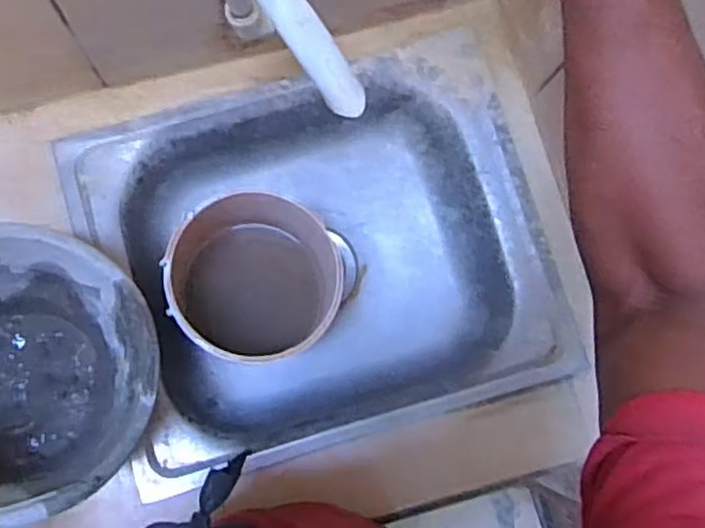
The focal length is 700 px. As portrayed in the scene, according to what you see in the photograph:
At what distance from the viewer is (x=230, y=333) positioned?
0.85 m

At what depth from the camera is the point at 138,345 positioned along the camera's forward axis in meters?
0.62

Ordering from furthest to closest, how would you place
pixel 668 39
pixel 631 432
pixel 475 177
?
pixel 475 177 > pixel 668 39 > pixel 631 432

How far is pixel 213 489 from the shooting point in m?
0.52

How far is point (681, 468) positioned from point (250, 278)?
589 mm

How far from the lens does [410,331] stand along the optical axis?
88.8 centimetres

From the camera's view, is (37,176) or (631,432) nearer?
(631,432)

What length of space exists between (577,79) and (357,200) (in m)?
0.52

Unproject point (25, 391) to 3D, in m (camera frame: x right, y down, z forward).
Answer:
(-0.331, 0.130, 0.688)

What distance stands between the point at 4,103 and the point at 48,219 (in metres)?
0.14

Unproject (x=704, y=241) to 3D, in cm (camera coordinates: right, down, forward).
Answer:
(18.6, -1.2, 38.5)

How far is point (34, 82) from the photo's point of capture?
73.2cm

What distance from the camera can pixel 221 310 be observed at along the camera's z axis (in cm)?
83.9

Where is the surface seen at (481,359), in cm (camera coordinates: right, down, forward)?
(14.4, 10.7, 79.6)

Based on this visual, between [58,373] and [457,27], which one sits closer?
[58,373]

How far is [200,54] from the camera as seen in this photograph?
0.78 m

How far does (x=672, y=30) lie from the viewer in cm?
37.1

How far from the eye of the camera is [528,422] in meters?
0.77

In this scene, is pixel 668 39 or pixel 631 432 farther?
pixel 668 39

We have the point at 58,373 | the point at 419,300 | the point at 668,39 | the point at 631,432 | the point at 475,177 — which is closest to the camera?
the point at 631,432

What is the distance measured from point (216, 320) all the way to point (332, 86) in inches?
19.79

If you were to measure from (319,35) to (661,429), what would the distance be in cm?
26.1

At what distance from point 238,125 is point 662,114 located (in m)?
0.52
